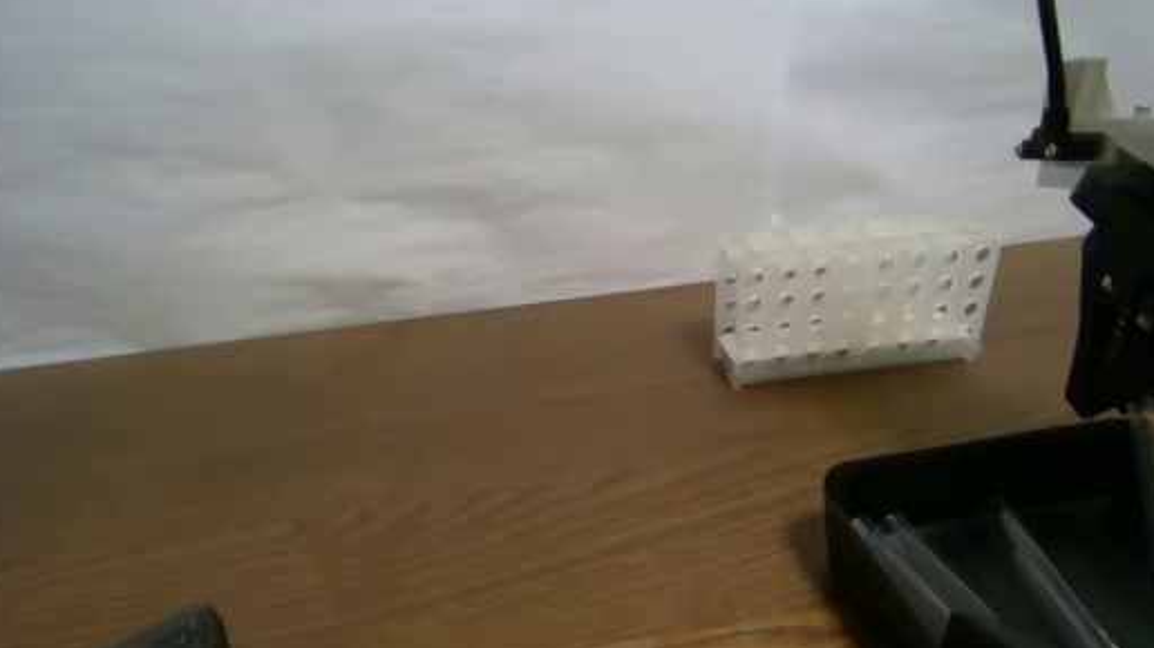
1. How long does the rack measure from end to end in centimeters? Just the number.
19.3
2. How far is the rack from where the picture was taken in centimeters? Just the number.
47.9
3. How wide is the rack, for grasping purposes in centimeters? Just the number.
9.7
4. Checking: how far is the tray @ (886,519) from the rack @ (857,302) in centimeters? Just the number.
18.1
